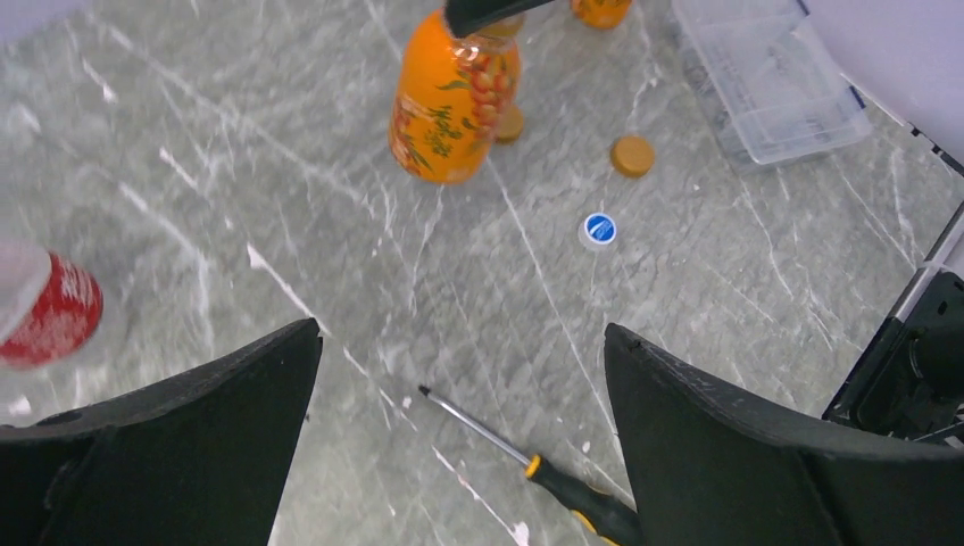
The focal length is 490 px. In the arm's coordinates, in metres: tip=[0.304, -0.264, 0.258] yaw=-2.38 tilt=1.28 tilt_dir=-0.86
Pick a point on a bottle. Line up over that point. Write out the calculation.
Bottle: at (459, 61)
Where the gripper would land: (426, 417)
Offset right in the picture ≈ 0.001 m
Offset up in the picture ≈ 0.152 m
Picture right, in the arm's axes = (cos(yaw), sin(yaw)) = (cos(-2.38), sin(-2.38)) = (-0.724, -0.690)
Picture up, in the arm's axes = (-sin(yaw), cos(yaw)) = (0.690, -0.724)
Move = offset right · picture right + offset up · picture up = 0.001 · (-0.724, -0.690) + 0.152 · (0.690, -0.724) = (0.104, -0.111) m
Goal = tip + move = (0.304, -0.264) + (0.104, -0.111) = (0.408, -0.375) m
Distance to move = √(0.104² + (-0.111)²) = 0.152 m
Lined up to begin with (within 0.02 m)? 0.152 ≥ 0.02, so no
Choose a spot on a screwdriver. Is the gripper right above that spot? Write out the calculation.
Screwdriver: at (604, 514)
Where the gripper would land: (426, 417)
Offset right in the picture ≈ 0.126 m
Offset up in the picture ≈ -0.065 m
Picture right, in the arm's axes = (cos(yaw), sin(yaw)) = (cos(-2.38), sin(-2.38)) = (-0.724, -0.690)
Picture up, in the arm's axes = (-sin(yaw), cos(yaw)) = (0.690, -0.724)
Move = offset right · picture right + offset up · picture up = 0.126 · (-0.724, -0.690) + (-0.065) · (0.690, -0.724) = (-0.136, -0.040) m
Goal = tip + move = (0.304, -0.264) + (-0.136, -0.040) = (0.168, -0.304) m
Distance to move = √((-0.136)² + (-0.040)²) = 0.142 m
Lined up (within 0.02 m)? 0.142 ≥ 0.02, so no
